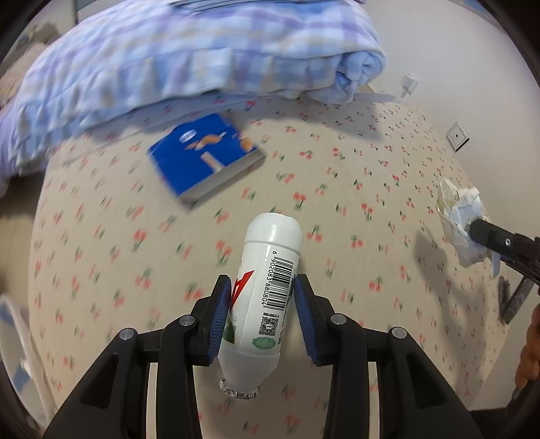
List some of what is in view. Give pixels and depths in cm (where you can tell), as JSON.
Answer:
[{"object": "white plastic bottle", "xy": [267, 287], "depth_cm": 10.0}, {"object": "socket plate", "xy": [456, 136]}, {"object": "flat blue carton", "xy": [203, 157], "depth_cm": 18.0}, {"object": "cherry-print bed sheet", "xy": [338, 189], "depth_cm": 21.0}, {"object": "folded blue checked blanket", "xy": [189, 57], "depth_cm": 15.6}]

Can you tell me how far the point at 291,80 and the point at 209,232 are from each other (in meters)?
0.210

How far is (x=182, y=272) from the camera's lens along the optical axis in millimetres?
154

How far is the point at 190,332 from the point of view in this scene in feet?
0.211

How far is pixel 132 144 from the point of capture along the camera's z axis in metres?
0.201

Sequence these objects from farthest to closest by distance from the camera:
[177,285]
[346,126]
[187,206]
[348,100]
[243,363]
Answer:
[346,126] → [348,100] → [187,206] → [177,285] → [243,363]

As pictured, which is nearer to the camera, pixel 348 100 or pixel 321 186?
pixel 321 186

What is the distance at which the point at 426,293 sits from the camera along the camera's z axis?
6.77 inches

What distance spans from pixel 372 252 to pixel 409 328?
0.092 metres

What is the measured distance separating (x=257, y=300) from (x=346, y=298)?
0.102m

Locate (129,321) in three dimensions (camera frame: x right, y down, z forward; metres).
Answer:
(-0.108, 0.074, 0.129)

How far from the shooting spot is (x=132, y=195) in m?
0.175

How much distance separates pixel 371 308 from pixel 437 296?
0.108 m

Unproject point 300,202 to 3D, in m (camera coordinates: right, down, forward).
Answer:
(0.035, -0.025, 0.197)

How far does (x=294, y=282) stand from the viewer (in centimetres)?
10.6

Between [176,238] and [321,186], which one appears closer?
[176,238]

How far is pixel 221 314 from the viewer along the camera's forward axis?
0.272 ft

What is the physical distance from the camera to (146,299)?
0.140m
